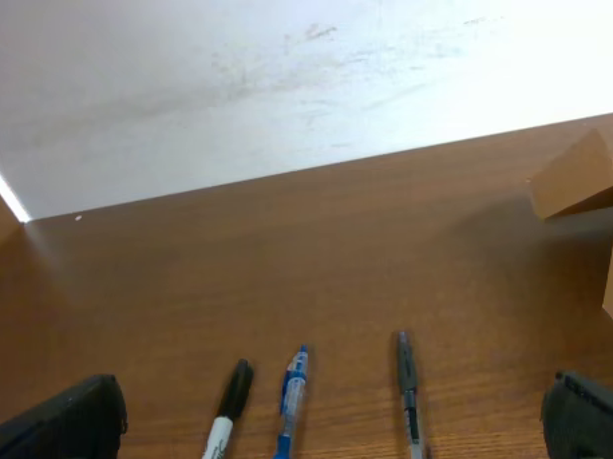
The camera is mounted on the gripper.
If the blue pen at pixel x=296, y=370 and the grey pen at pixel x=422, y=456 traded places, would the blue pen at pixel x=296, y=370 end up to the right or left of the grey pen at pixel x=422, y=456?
Right
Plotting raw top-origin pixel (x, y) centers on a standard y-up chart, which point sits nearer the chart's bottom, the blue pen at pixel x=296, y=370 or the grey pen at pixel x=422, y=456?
The blue pen
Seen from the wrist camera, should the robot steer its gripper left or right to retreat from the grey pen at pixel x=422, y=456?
Left
